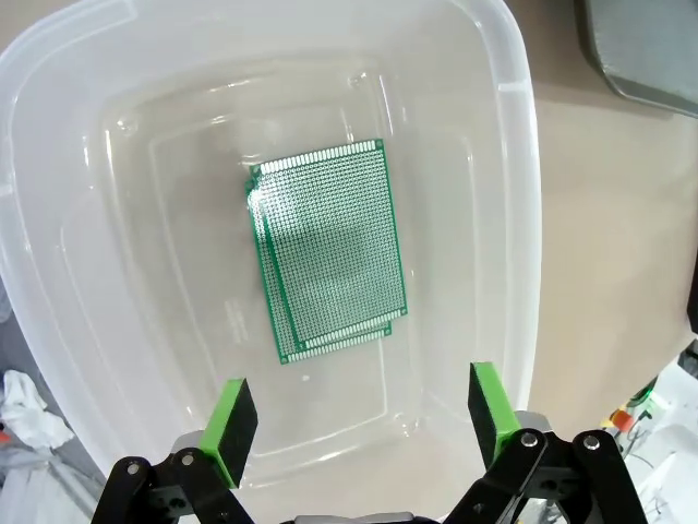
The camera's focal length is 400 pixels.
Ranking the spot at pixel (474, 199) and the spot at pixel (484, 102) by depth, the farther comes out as the spot at pixel (474, 199).
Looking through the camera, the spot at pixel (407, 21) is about 165 millimetres away.
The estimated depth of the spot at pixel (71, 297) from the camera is 134 millimetres.
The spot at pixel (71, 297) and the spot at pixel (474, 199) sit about 192 millimetres from each other.
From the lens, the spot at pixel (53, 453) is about 1038 millimetres away.
